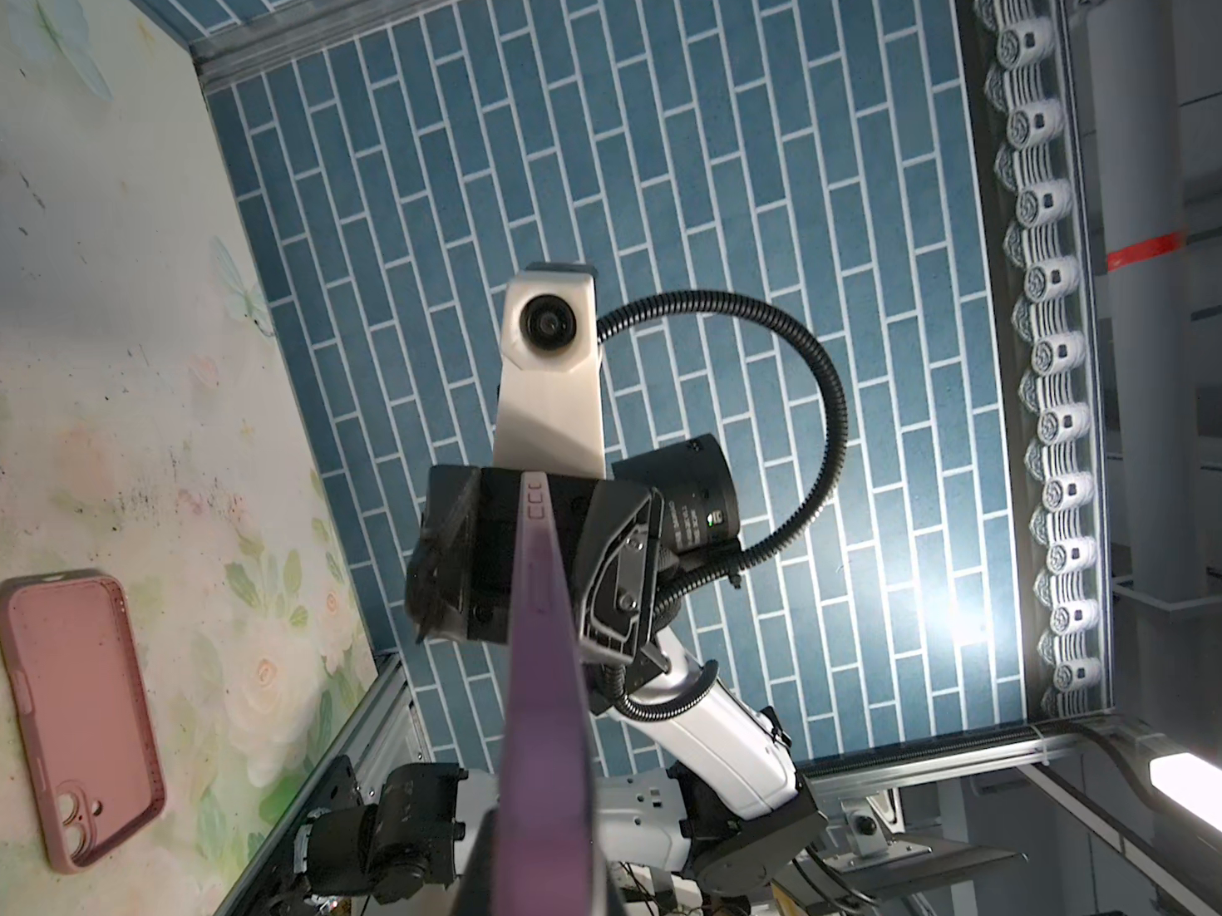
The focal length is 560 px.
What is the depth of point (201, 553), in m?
0.463
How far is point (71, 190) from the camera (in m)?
0.414
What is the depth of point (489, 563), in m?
0.211
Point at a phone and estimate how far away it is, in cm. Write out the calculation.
Position in the image: (62, 615)
Opposite edges: (21, 731), (145, 704)
Size in the image = √((145 − 21)² + (731 − 704)²) = 127 px
Physical size ≈ 7.2 cm
Depth = focal length × physical size ÷ size in the image = 560 × 7.2 ÷ 127 = 31.7 cm
